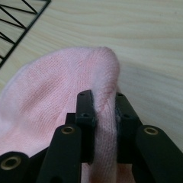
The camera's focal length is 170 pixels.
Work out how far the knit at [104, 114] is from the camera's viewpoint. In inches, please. 3.3 in
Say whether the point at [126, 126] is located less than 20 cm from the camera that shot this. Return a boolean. True
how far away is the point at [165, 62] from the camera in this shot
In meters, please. 0.156 m
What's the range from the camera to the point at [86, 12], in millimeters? 228 mm
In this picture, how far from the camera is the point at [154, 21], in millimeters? 179 mm
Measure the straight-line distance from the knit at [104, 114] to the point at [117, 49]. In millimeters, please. 117 mm
